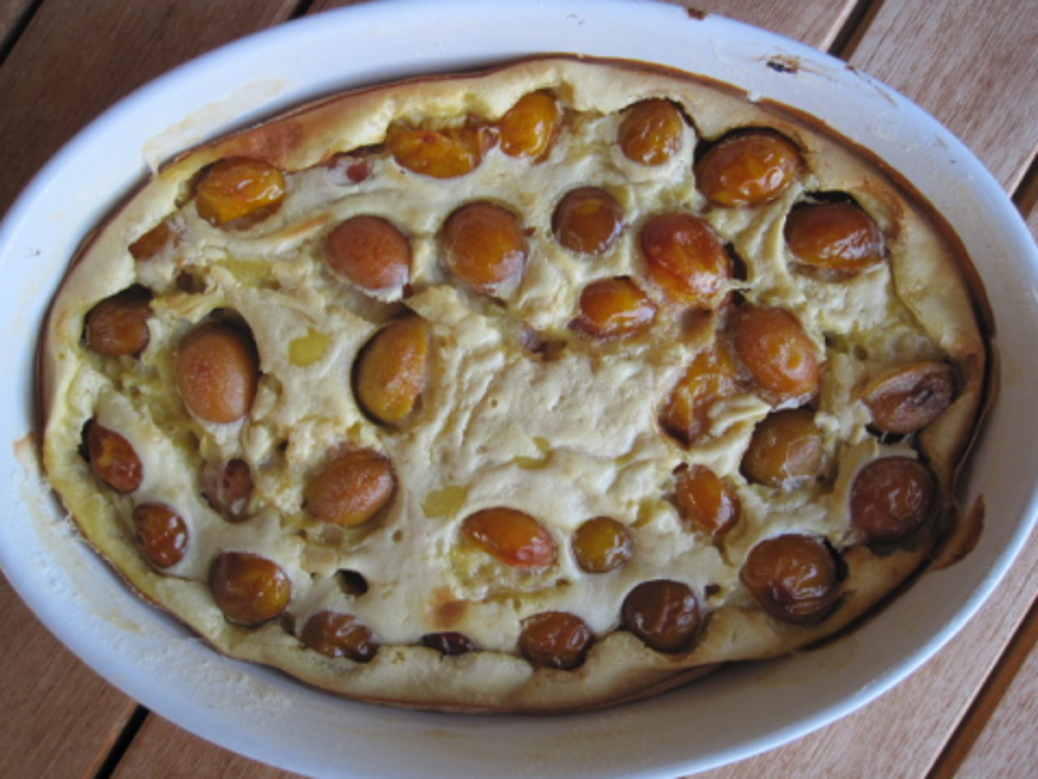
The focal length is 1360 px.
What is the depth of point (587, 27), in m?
0.38
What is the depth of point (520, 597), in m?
0.40
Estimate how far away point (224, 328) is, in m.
0.39
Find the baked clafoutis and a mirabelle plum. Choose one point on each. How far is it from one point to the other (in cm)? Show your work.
Baked clafoutis: pixel (515, 389), depth ≈ 38.8 cm
Mirabelle plum: pixel (748, 168), depth ≈ 38.5 cm
Offset in the image plane ≈ 9.1 cm
Depth offset = 38.8 − 38.5 = 0.3 cm
Total distance = √(offset in the image plane² + depth offset²) = √(9.1² + 0.3²) = 9.1 cm
